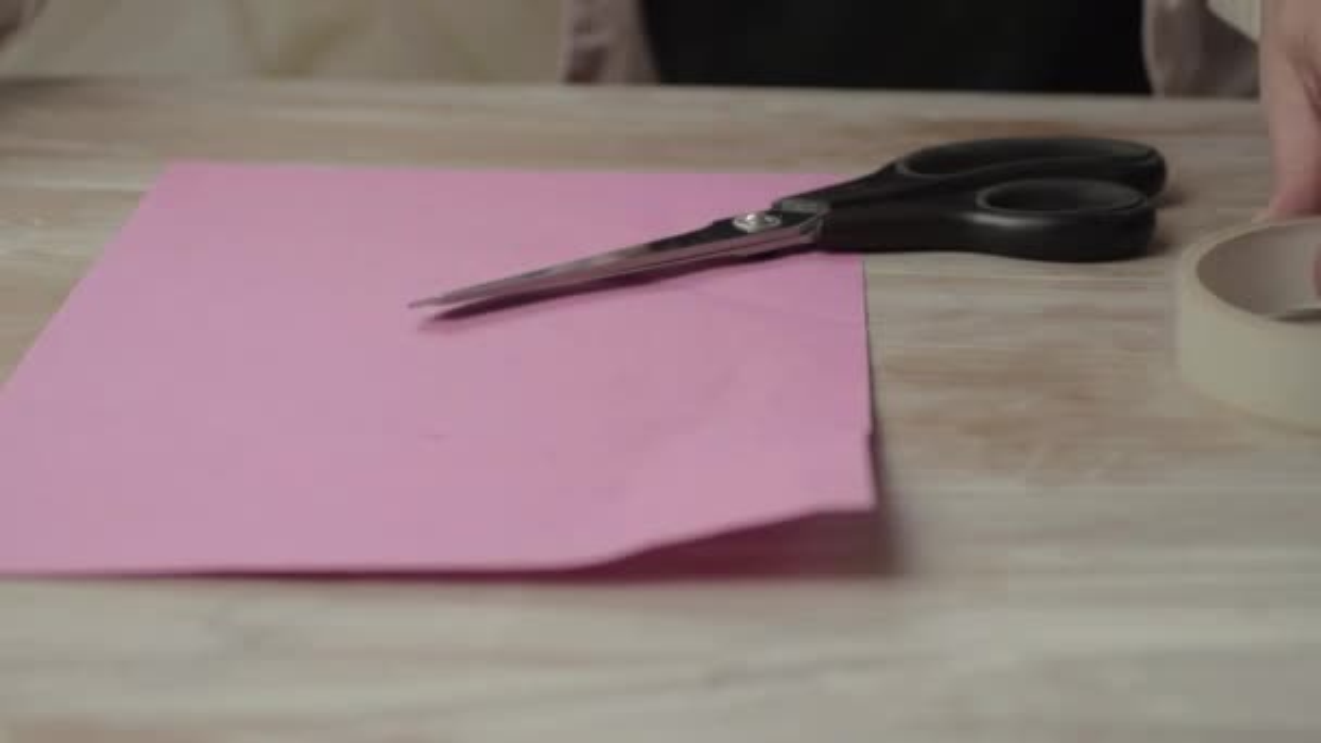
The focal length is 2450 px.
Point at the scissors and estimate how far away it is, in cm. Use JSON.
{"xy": [917, 216], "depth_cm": 63.3}
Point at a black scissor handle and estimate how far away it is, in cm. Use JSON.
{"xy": [994, 168], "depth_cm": 65.1}
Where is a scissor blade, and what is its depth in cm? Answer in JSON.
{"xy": [648, 255], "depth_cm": 61.9}
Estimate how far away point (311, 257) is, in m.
0.64
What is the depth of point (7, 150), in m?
0.72
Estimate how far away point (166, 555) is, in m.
0.51
